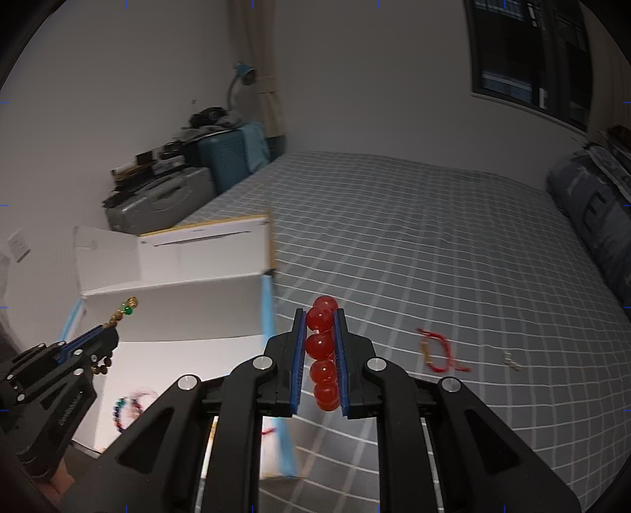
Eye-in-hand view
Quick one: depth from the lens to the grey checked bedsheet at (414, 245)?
Looks like 584 mm.
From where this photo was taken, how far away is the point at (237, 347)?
336 mm from the camera.
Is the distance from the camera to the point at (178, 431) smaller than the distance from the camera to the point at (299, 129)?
yes
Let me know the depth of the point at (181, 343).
I'd estimate 333 mm.
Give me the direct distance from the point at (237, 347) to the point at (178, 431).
roughly 323 mm
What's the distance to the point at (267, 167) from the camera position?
Its depth is about 1093 mm.
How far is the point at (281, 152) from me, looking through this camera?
Roughly 1301 mm from the viewpoint.
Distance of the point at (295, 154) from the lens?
The camera is 1175 mm from the point at (295, 154).
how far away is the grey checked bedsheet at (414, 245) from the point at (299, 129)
Straight line: 963 mm.
